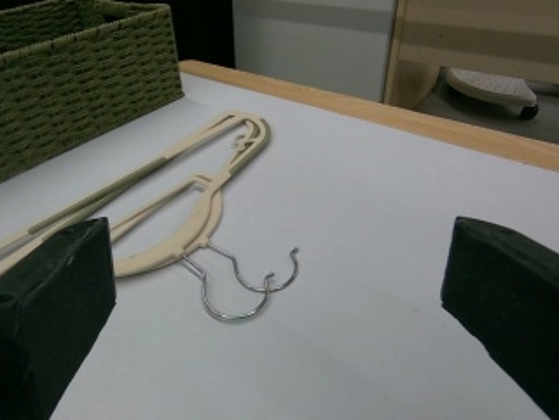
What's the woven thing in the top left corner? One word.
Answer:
Basket
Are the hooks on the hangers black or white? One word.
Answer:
Silver
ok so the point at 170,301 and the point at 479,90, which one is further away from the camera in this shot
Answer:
point at 479,90
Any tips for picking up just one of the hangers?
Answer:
Grip one hanger by its frame and ease it away slowly, since the two overlap and their hooks could catch on each other.
